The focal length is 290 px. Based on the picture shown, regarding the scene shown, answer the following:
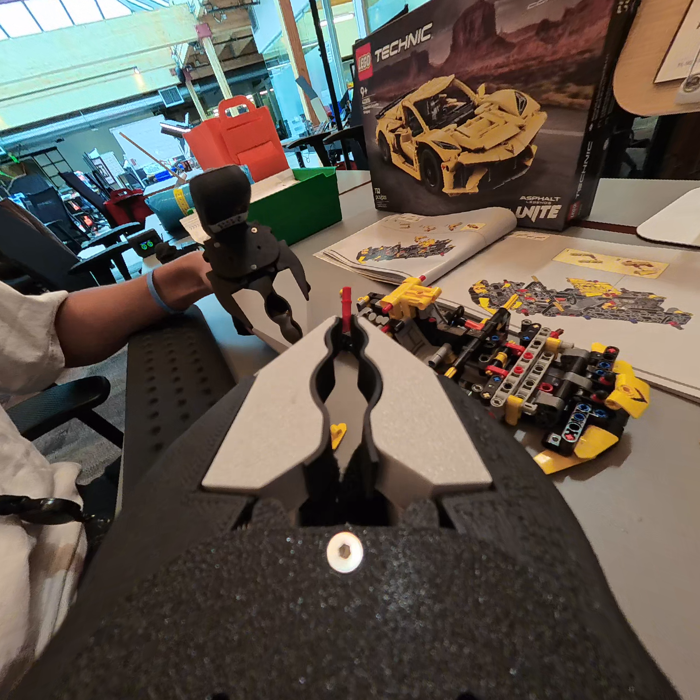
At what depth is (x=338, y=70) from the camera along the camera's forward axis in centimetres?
485.8

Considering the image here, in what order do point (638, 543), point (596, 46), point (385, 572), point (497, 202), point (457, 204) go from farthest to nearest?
point (457, 204), point (497, 202), point (596, 46), point (638, 543), point (385, 572)

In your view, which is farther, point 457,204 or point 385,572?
point 457,204

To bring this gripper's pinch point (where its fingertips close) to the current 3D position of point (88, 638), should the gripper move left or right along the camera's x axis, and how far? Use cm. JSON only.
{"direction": "left", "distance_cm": 3.8}

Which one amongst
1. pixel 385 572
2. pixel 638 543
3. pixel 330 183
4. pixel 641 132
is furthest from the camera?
pixel 641 132

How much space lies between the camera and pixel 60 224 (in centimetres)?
335.6

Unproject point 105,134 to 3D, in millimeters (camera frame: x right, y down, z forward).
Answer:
(-3971, -3508, 4778)

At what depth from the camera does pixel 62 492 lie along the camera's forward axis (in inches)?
10.95

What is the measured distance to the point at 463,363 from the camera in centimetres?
20.4

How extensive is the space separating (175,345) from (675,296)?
506 mm

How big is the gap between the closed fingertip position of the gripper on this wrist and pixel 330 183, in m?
0.552

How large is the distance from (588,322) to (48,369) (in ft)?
1.967

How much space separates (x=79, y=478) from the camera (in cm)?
120.8

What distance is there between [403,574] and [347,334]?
0.246 meters

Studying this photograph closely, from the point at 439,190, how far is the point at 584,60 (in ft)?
0.724

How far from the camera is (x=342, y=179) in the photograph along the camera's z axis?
989 millimetres

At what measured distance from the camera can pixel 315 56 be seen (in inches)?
189.57

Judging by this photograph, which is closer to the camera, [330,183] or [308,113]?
[330,183]

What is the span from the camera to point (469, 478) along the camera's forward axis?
6.5 centimetres

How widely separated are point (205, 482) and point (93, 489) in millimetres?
385

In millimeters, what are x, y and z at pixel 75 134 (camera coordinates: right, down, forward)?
(-4292, -3363, 4588)

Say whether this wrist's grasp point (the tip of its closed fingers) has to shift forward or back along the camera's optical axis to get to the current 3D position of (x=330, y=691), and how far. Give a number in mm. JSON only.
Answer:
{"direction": "back", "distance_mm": 116}

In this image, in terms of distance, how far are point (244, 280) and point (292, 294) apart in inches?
1.95

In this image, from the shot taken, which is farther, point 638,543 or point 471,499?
point 638,543

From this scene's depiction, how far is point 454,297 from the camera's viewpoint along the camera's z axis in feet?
1.060

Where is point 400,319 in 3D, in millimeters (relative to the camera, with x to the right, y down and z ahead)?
(42, -25, 245)

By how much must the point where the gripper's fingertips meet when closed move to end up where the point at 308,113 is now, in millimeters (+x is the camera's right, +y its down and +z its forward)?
(-608, -3462, 4167)
